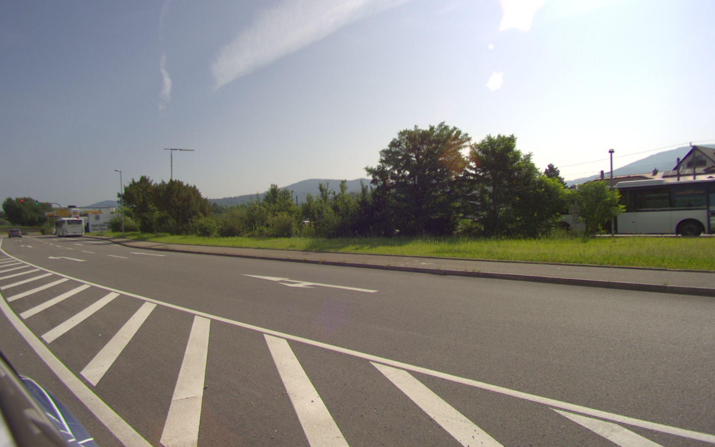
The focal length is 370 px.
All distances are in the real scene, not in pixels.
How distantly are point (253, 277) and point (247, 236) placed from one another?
19.9 metres

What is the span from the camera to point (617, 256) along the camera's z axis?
35.3 feet

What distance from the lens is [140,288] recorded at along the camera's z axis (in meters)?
9.28

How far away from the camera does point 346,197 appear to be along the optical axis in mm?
28080

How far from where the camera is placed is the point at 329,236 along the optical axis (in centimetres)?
2378

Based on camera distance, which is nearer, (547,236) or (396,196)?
(547,236)

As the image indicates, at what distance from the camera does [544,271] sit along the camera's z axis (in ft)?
32.8

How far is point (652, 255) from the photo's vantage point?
34.1ft

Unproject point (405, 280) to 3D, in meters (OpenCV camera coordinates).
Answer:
(1.28, 1.49, 10.08)

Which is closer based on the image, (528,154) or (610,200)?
(610,200)

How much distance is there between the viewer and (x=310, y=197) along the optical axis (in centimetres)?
3277

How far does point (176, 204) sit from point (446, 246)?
95.6 feet

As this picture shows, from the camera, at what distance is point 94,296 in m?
8.26

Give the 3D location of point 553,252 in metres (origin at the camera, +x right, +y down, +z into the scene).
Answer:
(6.82, 0.97, 13.12)

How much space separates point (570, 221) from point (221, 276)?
21.0 meters

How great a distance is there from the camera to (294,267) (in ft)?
45.2

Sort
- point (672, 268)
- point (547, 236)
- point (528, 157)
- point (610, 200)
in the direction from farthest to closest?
point (528, 157), point (547, 236), point (610, 200), point (672, 268)

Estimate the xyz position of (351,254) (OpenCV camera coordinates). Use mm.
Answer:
(-270, 1264, 15892)

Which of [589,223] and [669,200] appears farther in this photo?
[669,200]

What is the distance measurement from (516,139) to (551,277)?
13759 millimetres

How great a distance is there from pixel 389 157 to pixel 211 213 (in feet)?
79.1

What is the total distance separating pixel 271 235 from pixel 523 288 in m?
22.4

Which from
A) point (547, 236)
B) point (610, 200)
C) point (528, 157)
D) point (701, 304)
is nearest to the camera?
point (701, 304)
